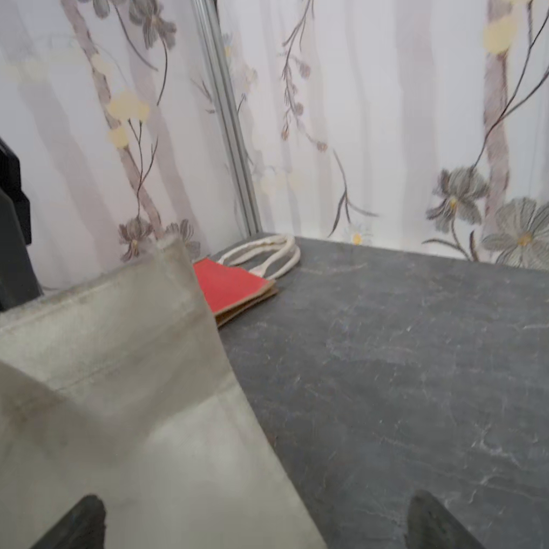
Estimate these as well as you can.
Prompt: How far the fingers are from the canvas bag seen at (92, 399)? Answer in millimeters.
Response: 62

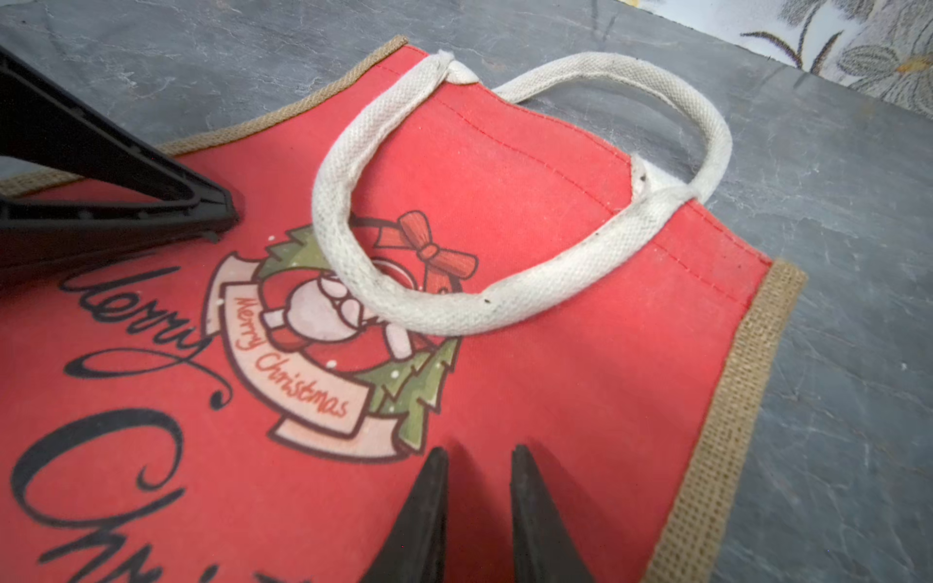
Prompt: How far the fingers are from the canvas bag seen at (237, 385)? Answer in millimeters.
Response: 79

